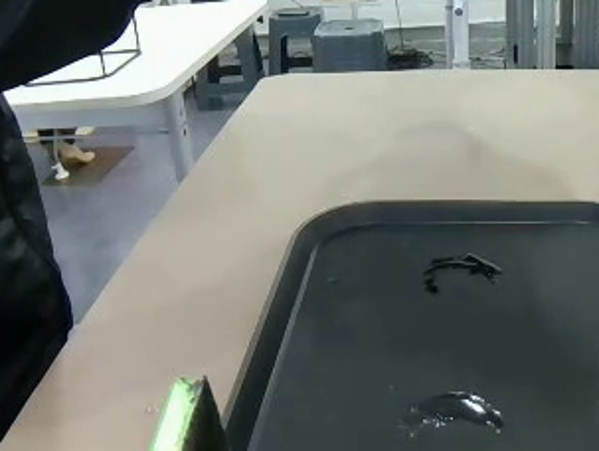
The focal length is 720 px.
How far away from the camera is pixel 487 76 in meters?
0.832

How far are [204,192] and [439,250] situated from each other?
22.6 centimetres

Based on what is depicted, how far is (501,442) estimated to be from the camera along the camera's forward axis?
0.340m

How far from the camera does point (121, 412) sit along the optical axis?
0.395 meters

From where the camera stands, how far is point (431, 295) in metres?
0.457

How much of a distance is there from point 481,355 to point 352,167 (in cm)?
28.3

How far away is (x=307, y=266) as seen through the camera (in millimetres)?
506

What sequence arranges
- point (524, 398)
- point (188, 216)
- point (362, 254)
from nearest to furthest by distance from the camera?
point (524, 398) < point (362, 254) < point (188, 216)

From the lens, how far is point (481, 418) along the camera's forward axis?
356 millimetres

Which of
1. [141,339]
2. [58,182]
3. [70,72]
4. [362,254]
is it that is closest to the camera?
[141,339]

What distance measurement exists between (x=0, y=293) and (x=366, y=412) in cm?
27.2

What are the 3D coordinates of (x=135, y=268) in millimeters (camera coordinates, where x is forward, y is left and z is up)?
(532, 124, -33)

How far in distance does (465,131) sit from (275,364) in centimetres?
37.2

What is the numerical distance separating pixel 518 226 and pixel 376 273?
0.119 m

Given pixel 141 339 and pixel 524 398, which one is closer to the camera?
pixel 524 398

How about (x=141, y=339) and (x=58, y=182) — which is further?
(x=58, y=182)

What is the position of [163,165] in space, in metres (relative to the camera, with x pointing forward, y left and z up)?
(2.974, 0.576, 0.245)

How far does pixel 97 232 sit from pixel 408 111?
1957mm

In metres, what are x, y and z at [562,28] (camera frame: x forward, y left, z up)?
(2.394, -0.944, 0.706)

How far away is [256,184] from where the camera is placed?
0.634 metres

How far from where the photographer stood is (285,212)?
1.915 feet

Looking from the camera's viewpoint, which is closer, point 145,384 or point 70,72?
point 145,384

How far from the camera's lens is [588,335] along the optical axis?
40.0 cm
